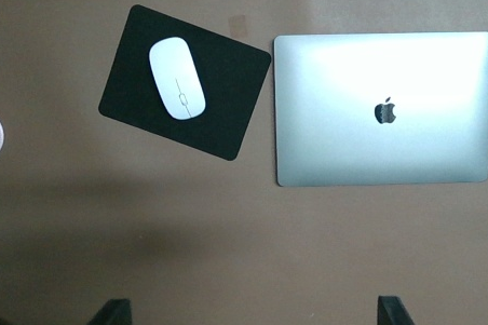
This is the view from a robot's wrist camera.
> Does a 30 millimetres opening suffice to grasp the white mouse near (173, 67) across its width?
no
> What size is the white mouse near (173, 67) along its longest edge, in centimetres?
11.2 centimetres or so.
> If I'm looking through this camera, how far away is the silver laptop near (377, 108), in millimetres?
Roughly 586 millimetres from the viewpoint.
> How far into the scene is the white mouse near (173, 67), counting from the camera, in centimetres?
Roughly 56.4 centimetres.
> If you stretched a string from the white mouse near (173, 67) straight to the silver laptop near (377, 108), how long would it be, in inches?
Roughly 11.3 inches.
